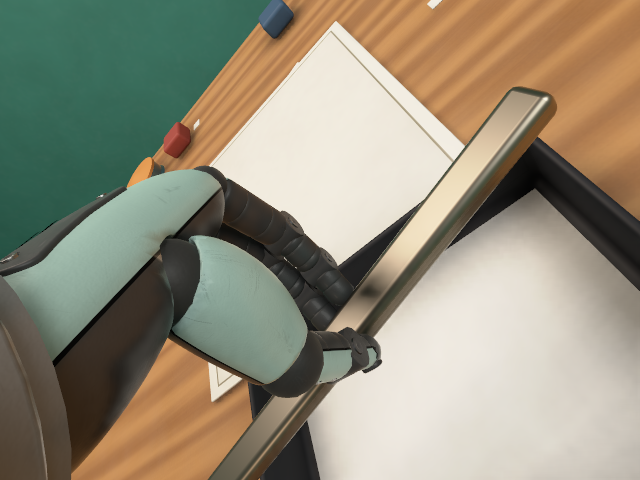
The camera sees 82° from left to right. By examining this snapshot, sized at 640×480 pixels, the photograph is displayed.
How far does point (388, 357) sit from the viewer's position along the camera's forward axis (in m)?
0.25

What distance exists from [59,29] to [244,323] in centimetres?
250.7

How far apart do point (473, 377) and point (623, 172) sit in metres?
0.14

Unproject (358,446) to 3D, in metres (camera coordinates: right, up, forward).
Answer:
(0.025, -0.132, 0.236)

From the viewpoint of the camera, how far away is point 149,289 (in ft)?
0.22

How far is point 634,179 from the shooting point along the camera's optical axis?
199 mm

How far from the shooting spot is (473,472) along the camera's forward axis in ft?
0.62

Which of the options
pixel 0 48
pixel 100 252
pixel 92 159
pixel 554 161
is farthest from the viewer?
pixel 92 159

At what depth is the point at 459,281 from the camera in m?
0.23

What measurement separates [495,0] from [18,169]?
2.89 m

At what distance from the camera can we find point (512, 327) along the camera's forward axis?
203 mm

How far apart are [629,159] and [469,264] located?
0.10 m

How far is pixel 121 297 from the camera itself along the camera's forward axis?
6.0cm

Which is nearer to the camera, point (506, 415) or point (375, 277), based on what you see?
point (375, 277)

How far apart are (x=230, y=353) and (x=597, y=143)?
0.24 metres

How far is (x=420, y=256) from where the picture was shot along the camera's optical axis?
0.438 feet

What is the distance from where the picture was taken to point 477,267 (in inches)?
9.02

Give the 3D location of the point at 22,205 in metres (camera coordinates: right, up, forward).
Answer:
(-2.020, 0.234, 2.502)

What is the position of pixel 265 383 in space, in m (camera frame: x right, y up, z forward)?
(-0.013, -0.035, 0.090)

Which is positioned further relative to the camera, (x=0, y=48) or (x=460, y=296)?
(x=0, y=48)

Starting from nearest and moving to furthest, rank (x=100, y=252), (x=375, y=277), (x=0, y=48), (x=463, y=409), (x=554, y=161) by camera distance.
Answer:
1. (x=100, y=252)
2. (x=375, y=277)
3. (x=554, y=161)
4. (x=463, y=409)
5. (x=0, y=48)

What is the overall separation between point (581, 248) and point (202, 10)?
7.694ft

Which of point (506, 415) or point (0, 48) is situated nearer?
point (506, 415)
